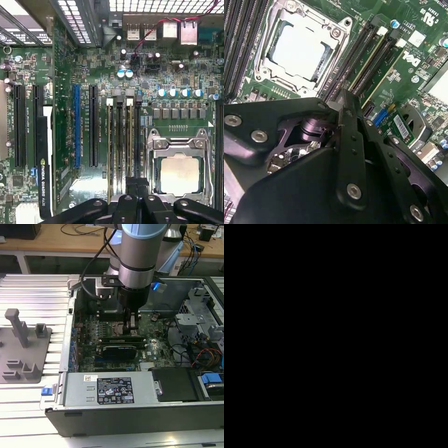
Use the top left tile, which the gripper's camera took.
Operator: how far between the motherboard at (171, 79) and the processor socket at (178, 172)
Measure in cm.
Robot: 10.5 centimetres
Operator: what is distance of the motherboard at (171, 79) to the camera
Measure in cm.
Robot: 20.7 centimetres
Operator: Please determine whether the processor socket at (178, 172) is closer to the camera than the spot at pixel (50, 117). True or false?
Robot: False
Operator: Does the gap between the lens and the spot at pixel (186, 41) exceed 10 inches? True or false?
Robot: False
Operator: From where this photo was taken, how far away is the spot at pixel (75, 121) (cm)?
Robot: 19.9 centimetres
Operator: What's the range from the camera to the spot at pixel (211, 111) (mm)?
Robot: 205 millimetres
